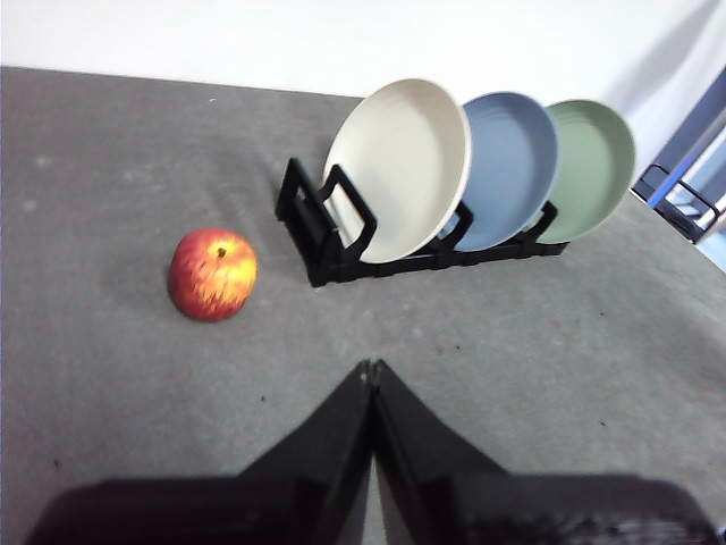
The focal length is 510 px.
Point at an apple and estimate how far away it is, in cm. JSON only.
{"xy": [212, 271], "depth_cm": 42.0}
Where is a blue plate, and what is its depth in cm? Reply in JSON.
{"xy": [515, 148], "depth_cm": 61.9}
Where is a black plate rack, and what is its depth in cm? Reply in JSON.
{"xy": [331, 261], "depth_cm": 52.9}
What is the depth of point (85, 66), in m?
0.667
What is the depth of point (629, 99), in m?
1.247
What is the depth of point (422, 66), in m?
0.904
